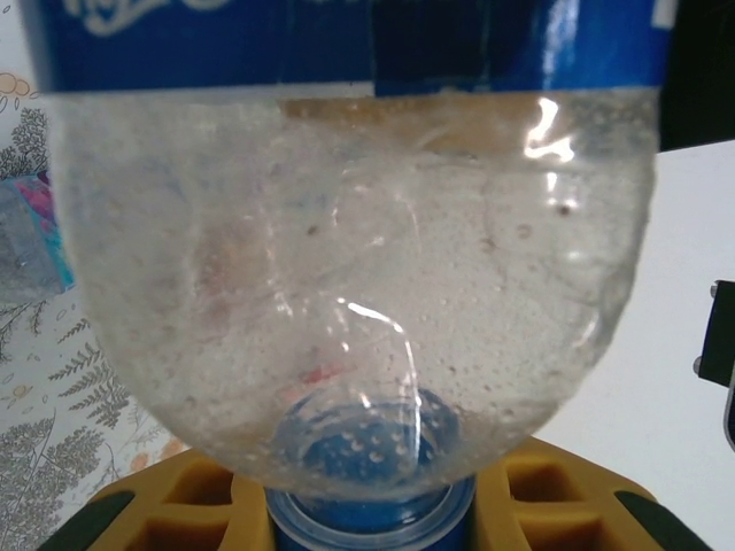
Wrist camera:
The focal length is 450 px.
Input: In the actual world, the point at column 639, row 310 is how far from the point at column 627, row 326?
Output: My estimate is 2.8 cm.
Input: Of the two, the point at column 2, row 390 and the point at column 639, row 310, which one is farther back?
Output: The point at column 639, row 310 sits farther back.
Input: What is the distance between the camera and the point at column 694, row 334?
Output: The camera is 60.5 cm from the point at column 694, row 334.
Input: Can you see whether the point at column 242, row 517 or the point at column 627, row 326 is farther from the camera?
Output: The point at column 627, row 326 sits farther back.
